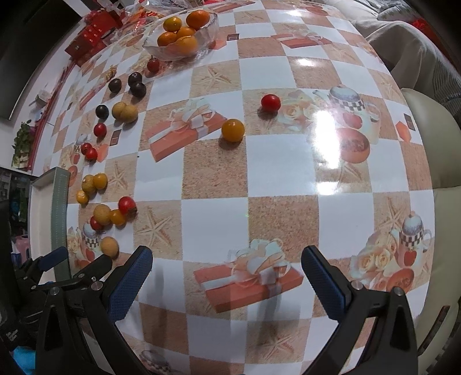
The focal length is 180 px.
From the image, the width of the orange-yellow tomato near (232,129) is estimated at 2.2 cm.
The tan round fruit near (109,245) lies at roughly 17.7 cm from the camera.
